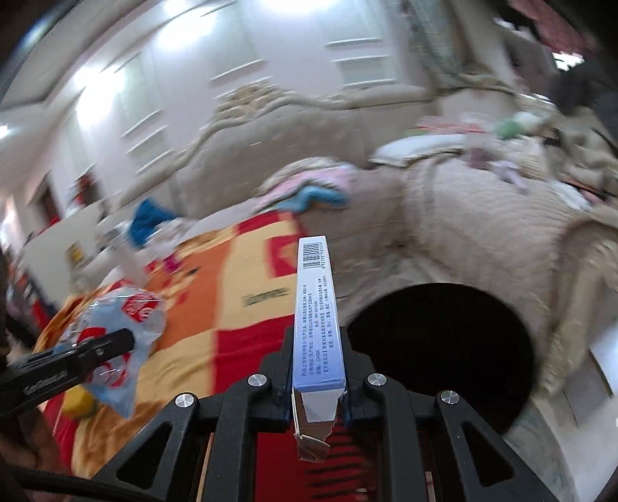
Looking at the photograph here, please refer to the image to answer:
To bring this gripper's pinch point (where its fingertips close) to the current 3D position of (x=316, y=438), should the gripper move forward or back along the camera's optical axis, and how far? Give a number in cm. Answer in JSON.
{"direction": "back", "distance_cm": 5.7}

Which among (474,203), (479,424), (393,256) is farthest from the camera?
(393,256)

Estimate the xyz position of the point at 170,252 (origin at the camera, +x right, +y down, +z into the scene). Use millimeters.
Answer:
(-328, -52, 490)

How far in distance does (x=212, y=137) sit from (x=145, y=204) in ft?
2.67

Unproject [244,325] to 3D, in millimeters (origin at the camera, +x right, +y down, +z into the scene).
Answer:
(-76, 59, 266)

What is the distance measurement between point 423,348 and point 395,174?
1.18 meters

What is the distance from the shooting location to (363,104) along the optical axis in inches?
57.16

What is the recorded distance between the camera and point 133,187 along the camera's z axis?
1.62 metres

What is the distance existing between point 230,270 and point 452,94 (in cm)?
206.6

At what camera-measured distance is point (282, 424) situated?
0.07 meters

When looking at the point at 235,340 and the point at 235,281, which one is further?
the point at 235,281

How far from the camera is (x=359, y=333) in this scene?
9.80 inches

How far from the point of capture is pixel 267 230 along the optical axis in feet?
1.75

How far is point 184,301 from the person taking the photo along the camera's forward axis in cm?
36.6

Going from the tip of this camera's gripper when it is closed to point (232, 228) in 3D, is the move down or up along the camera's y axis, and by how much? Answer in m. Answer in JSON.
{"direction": "up", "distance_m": 0.167}

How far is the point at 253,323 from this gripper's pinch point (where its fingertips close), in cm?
15.4

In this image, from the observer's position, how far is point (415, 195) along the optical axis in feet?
3.33

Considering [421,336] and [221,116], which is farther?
[221,116]

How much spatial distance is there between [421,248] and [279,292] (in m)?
1.01

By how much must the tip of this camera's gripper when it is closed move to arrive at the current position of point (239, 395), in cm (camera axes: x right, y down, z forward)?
(-2.4, 0.3, -6.1)

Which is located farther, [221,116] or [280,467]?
[221,116]

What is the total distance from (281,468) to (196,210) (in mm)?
1883

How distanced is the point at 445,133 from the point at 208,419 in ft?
5.71

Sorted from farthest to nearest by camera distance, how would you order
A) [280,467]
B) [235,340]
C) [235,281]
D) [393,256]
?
[393,256]
[235,281]
[235,340]
[280,467]

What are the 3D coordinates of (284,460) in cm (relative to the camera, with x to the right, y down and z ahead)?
(-1.8, 12.8, 12.7)

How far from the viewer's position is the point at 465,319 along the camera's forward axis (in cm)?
23.5

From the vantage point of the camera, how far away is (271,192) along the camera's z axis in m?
1.16
